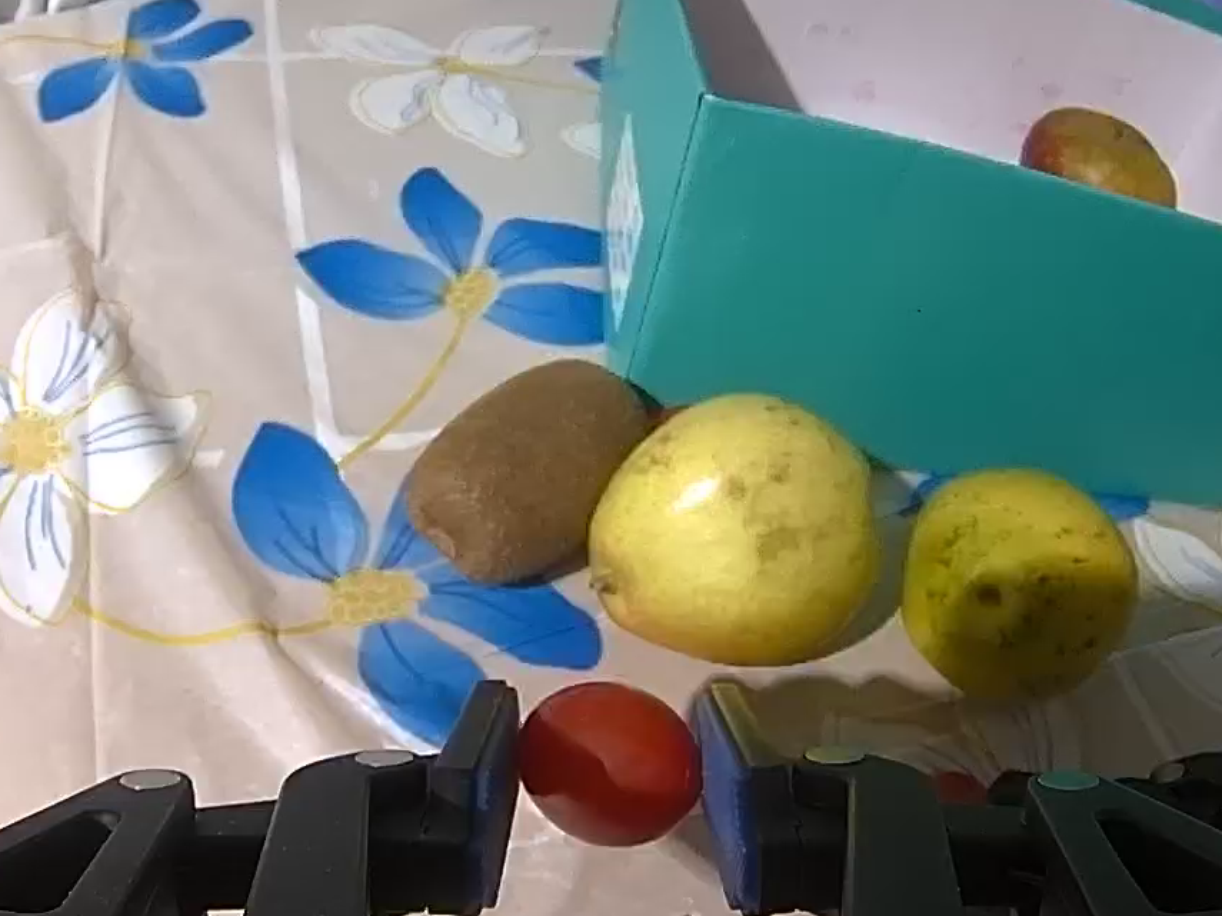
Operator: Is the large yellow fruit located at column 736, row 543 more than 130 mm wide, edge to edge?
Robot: Nope
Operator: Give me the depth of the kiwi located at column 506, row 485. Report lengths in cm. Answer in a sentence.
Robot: Looking through the camera, the kiwi located at column 506, row 485 is about 24.5 cm away.
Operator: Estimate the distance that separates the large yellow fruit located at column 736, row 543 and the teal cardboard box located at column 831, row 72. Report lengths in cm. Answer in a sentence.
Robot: The segment joining the large yellow fruit located at column 736, row 543 and the teal cardboard box located at column 831, row 72 has a length of 28.7 cm.
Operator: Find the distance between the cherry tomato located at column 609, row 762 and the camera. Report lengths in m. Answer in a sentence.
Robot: From the viewpoint of this photo, the cherry tomato located at column 609, row 762 is 0.139 m away.
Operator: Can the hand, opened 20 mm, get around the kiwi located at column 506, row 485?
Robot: Nope
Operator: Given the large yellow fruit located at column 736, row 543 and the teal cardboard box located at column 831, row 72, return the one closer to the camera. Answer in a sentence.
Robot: Checking the large yellow fruit located at column 736, row 543 against the teal cardboard box located at column 831, row 72, the one with less depth is the large yellow fruit.
